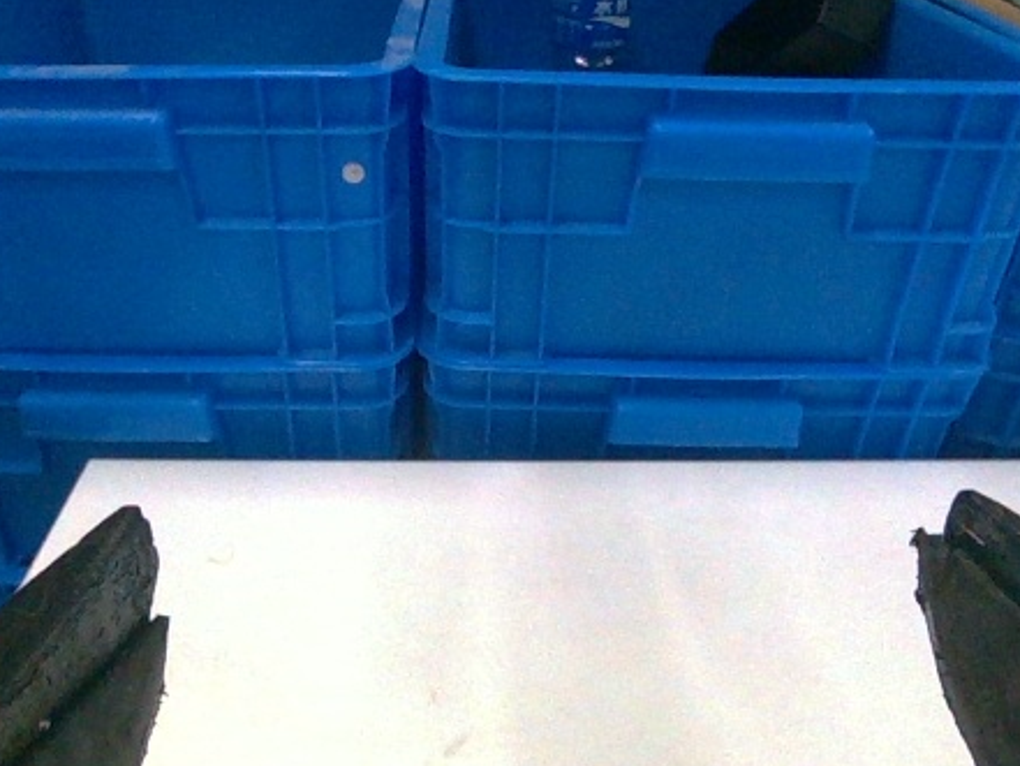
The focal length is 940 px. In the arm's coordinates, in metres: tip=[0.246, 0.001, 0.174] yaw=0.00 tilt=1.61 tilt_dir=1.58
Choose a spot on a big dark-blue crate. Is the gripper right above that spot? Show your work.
Big dark-blue crate: pixel (496, 408)
Spot straight below the gripper: below the image
Gap right in the image ≈ 0.005 m
Gap up in the image ≈ 0.356 m
Image right, in the arm's axes = (cos(yaw), sin(yaw)) = (cos(0.00), sin(0.00)) = (1.000, 0.000)
Image up, in the arm's axes = (-sin(yaw), cos(yaw)) = (0.000, 1.000)
Move = gap right · image right + gap up · image up = 0.005 · (1.000, 0.000) + 0.356 · (0.000, 1.000) = (0.005, 0.356) m
Goal = tip + move = (0.246, 0.001) + (0.005, 0.356) = (0.251, 0.357) m
Distance to move = √(0.005² + 0.356²) = 0.356 m
Lined up (within 0.02 m)? 0.356 ≥ 0.02, so no
